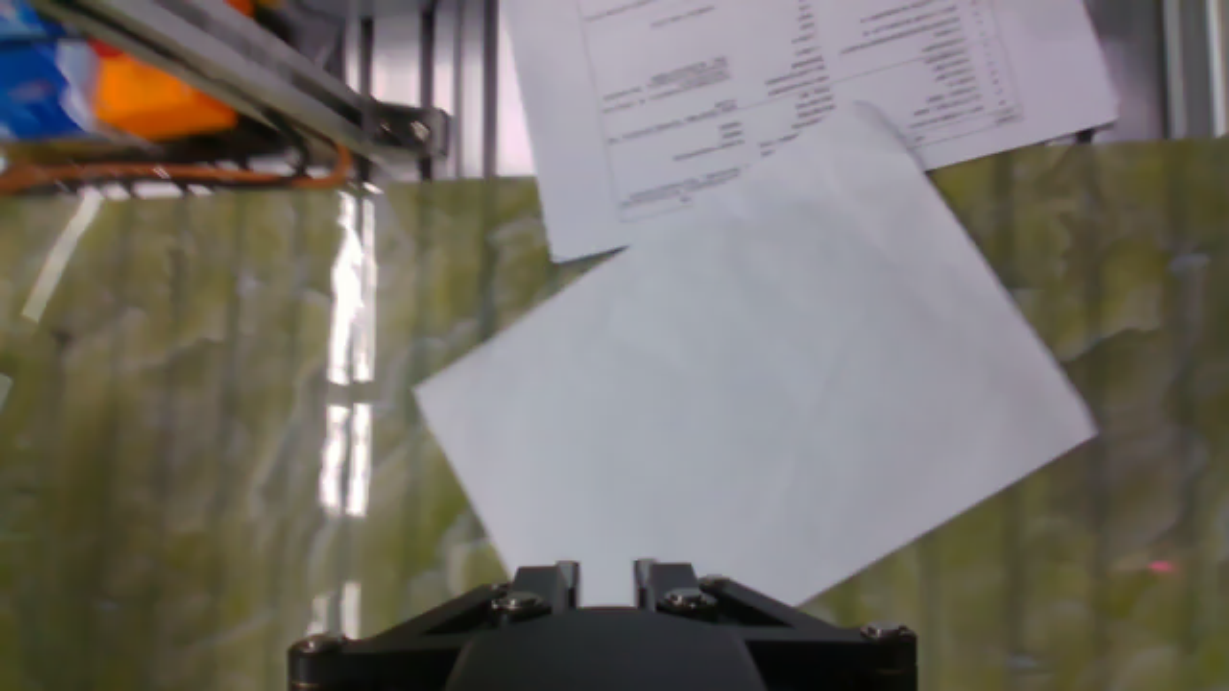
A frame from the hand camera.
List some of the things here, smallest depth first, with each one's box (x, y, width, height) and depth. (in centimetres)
- metal rail: [33, 0, 414, 163], 35.6 cm
- blank white paper sheet: [417, 106, 678, 499], 45.9 cm
- orange plastic object: [94, 0, 159, 140], 48.1 cm
- blue plastic object: [0, 0, 98, 142], 48.2 cm

